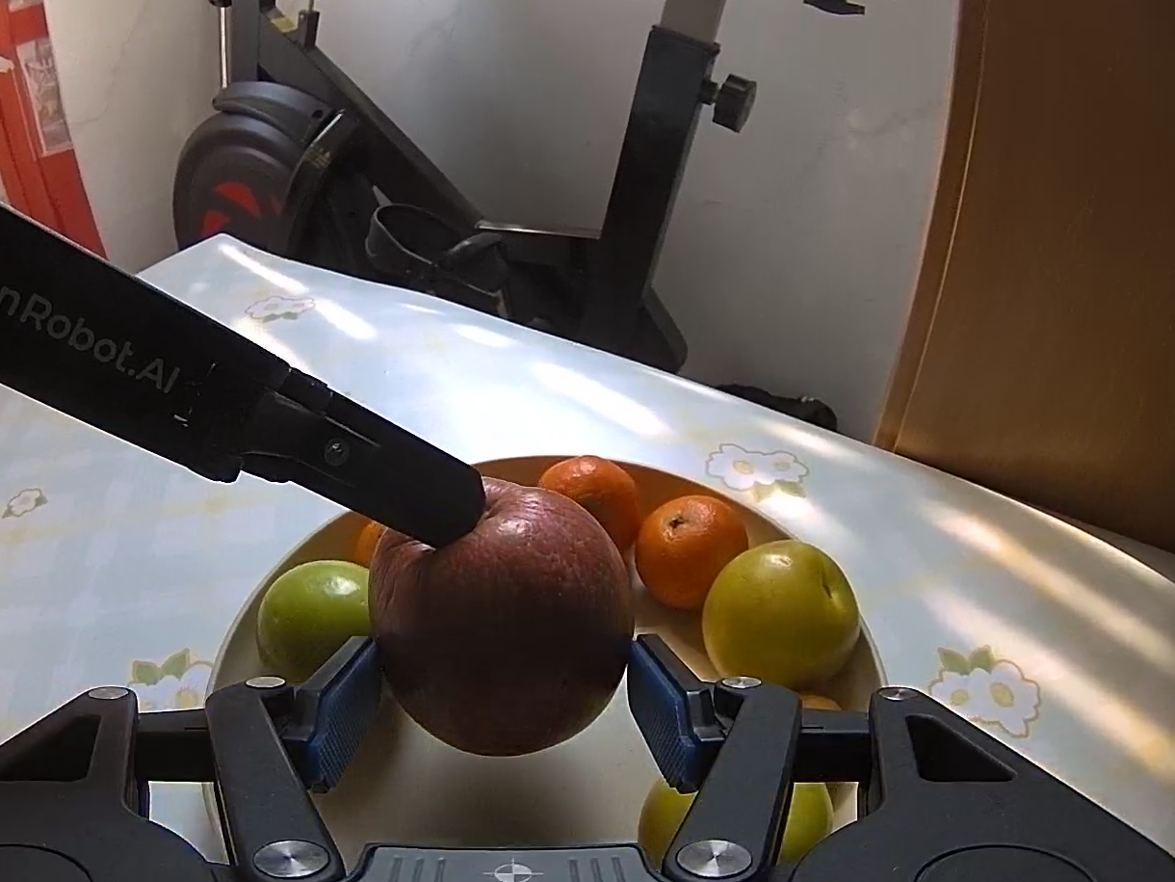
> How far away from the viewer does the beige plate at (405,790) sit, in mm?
193mm, roughly.
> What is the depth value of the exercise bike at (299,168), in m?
Estimated at 0.826m.
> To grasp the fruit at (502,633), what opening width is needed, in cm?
Roughly 5.1cm.
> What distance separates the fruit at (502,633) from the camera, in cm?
Maybe 12.4cm.
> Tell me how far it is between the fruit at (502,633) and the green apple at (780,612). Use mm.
approx 97mm
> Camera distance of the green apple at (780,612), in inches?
It's 7.3in away.
